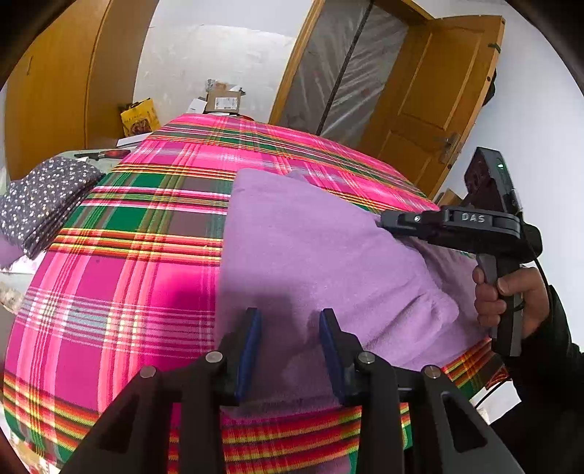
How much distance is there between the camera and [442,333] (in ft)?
0.549

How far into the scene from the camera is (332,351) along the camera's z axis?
3.45 inches

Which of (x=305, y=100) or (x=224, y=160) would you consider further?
(x=305, y=100)

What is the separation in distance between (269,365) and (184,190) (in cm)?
20.2

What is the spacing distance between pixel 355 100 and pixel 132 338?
2014 mm

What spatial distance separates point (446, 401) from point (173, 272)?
17.1cm

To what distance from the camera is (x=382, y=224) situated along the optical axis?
22.6 cm

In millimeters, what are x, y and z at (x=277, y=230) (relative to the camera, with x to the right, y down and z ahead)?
(-10, -19, 169)

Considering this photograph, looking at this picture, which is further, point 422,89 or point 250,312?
point 422,89

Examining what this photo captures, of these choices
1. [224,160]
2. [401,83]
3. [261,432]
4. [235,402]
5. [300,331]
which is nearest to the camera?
[235,402]

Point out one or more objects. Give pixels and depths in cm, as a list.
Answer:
- purple garment (310,263): 16.0 cm
- plaid bed (128,292): 12.0 cm

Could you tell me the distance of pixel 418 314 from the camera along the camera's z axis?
0.158m

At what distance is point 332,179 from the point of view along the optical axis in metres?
0.381

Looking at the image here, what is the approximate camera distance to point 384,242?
209 millimetres

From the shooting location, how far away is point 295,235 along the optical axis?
0.566ft

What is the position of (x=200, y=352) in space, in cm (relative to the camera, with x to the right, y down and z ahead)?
(-5.1, 5.6, 11.3)

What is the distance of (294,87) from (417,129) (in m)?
0.938

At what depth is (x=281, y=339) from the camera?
0.122 metres
